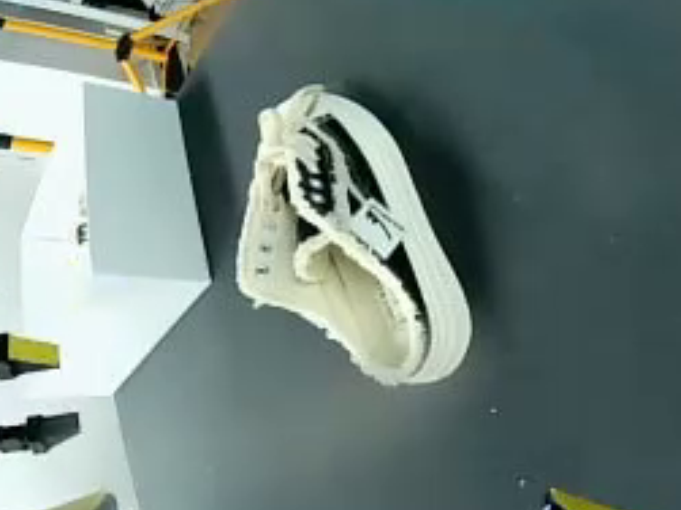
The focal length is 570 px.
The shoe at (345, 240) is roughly 13.7 centimeters across.
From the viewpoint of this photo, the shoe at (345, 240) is 34.1 centimeters away.
